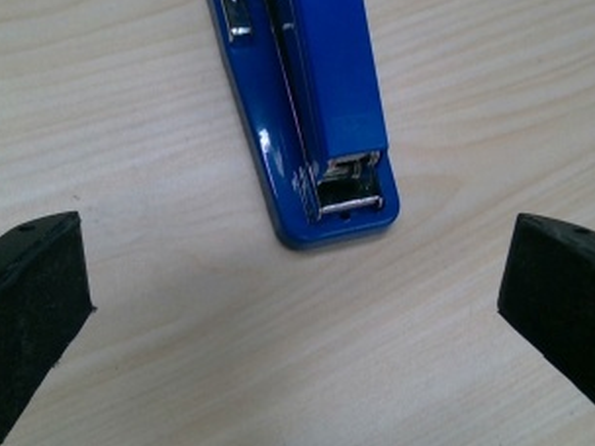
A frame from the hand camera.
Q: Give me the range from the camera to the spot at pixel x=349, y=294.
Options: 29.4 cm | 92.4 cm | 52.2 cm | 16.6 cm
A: 16.6 cm
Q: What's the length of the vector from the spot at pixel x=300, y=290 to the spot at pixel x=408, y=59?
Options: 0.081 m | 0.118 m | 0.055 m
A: 0.118 m
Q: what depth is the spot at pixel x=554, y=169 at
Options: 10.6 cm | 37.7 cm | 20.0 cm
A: 20.0 cm
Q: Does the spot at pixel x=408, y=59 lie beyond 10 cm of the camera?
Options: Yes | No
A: Yes
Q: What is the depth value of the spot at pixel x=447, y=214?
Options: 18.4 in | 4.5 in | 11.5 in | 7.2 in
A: 7.2 in
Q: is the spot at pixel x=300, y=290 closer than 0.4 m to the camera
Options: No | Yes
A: Yes
